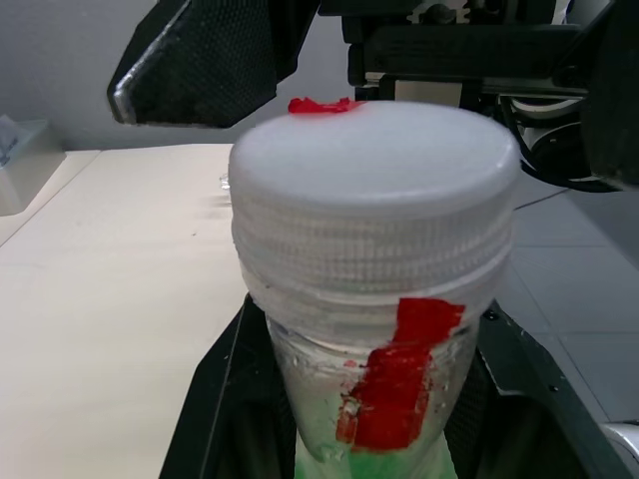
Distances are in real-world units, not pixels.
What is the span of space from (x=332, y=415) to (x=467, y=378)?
0.075 ft

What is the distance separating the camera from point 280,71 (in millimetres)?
85

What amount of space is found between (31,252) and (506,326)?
424mm

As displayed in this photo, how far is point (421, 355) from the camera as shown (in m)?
0.054

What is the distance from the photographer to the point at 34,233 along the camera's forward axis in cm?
39.5

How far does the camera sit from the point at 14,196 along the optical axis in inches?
16.65

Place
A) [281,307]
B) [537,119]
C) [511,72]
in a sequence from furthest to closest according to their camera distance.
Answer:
1. [537,119]
2. [511,72]
3. [281,307]

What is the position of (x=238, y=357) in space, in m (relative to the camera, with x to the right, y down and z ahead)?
(-0.013, 0.019, 0.064)

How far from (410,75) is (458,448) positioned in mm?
88

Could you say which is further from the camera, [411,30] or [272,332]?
[411,30]

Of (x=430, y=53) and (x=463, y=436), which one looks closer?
(x=463, y=436)

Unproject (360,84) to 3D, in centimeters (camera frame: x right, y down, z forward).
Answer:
(1.2, -4.5, 11.5)

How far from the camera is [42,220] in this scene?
1.365ft

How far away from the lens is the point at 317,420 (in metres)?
0.061

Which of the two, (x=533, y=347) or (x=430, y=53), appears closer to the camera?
(x=533, y=347)

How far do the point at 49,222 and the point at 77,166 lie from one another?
159 mm

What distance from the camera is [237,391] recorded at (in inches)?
2.29

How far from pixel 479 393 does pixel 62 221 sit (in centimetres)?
46.4

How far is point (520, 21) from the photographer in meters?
0.092

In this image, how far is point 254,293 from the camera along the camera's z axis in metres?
0.059

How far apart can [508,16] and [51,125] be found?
63.6 cm

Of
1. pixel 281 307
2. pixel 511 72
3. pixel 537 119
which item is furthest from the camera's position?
pixel 537 119

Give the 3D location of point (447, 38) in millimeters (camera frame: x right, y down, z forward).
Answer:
(32, -50, 96)
